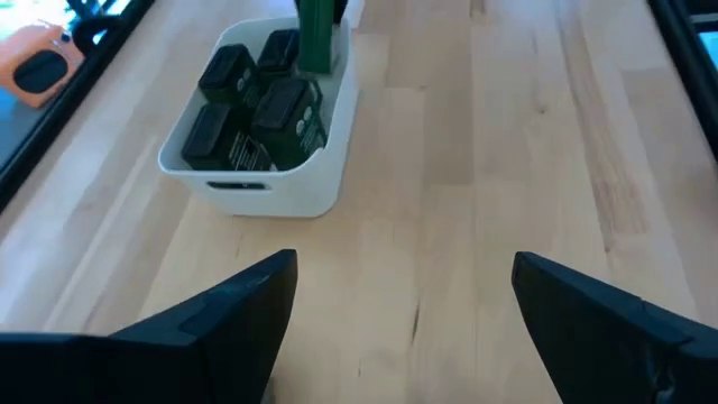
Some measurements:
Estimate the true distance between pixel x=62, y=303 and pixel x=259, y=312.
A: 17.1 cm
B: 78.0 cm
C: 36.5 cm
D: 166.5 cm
C
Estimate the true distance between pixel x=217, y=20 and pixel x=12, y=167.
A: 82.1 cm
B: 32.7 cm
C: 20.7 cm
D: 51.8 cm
B
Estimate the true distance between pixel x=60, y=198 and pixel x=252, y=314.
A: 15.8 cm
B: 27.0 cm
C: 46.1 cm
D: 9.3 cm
C
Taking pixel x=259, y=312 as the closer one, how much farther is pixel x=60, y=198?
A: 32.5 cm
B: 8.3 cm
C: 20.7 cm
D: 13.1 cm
A
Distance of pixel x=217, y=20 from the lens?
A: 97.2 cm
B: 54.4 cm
B
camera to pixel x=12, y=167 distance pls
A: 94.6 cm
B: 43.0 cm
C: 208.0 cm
B
